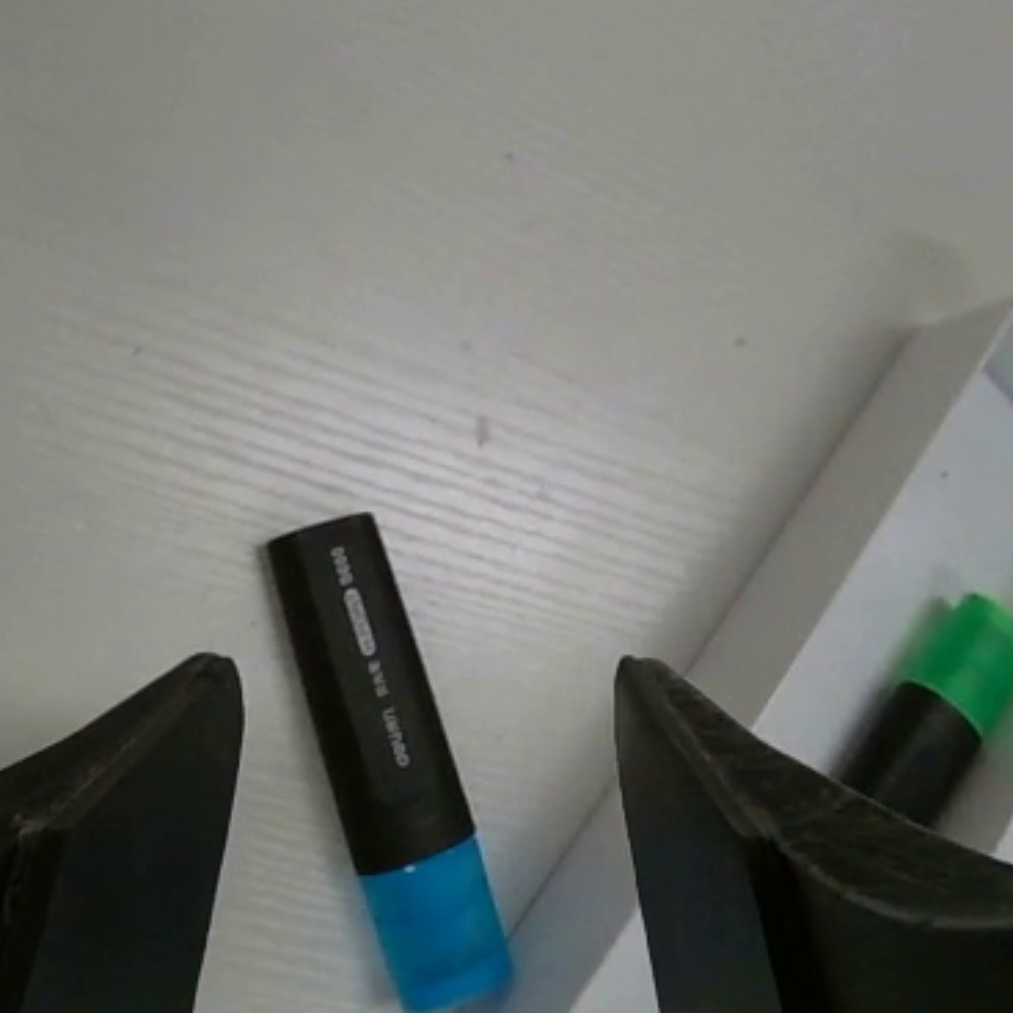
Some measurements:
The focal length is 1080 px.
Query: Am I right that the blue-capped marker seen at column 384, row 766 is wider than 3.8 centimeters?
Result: No
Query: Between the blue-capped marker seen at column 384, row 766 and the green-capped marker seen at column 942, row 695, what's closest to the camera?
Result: blue-capped marker
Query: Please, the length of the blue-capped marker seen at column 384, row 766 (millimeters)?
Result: 102
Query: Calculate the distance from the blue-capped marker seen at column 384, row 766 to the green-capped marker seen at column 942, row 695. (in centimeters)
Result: 15.0
